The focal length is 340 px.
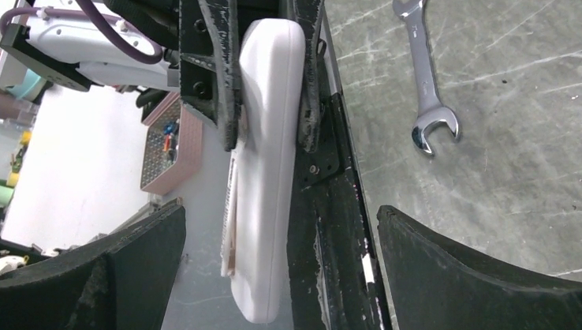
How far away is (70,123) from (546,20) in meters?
2.774

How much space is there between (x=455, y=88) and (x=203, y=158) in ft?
1.596

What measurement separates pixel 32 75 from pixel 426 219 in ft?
9.812

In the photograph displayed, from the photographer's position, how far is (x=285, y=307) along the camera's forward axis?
417 mm

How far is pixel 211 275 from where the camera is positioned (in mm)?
551

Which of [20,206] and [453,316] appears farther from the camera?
[20,206]

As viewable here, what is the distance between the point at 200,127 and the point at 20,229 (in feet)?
6.461

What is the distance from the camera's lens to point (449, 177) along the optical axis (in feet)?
1.060

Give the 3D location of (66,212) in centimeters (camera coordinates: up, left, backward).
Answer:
(-30.2, 141.9, -215.1)

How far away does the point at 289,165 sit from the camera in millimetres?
128

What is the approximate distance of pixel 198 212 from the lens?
25.27 inches

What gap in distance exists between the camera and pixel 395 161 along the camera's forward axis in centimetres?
37.2

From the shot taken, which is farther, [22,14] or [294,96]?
[22,14]

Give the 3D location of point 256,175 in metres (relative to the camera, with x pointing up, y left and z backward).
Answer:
(-0.004, 0.013, -0.128)

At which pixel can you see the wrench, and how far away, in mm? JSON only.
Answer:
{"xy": [426, 68], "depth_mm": 370}

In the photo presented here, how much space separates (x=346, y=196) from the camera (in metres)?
0.402

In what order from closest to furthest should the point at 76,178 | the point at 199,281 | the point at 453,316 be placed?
the point at 453,316 → the point at 199,281 → the point at 76,178

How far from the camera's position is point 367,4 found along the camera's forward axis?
1.568ft
